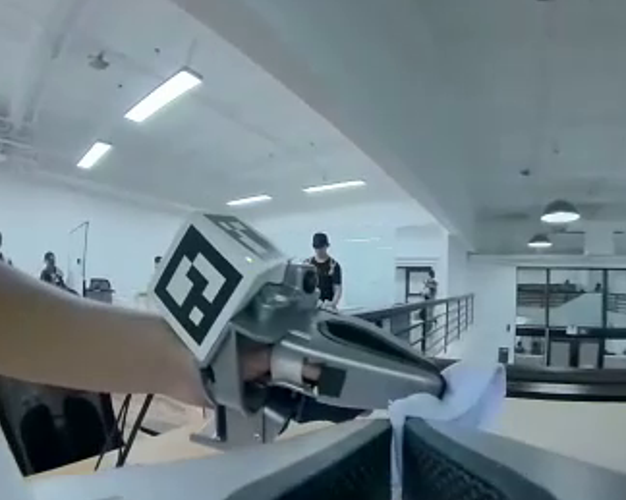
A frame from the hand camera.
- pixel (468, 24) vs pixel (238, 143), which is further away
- pixel (238, 143)
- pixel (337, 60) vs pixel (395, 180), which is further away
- pixel (395, 180)
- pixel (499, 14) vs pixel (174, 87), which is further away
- pixel (174, 87)
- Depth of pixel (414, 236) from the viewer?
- 5.20 meters
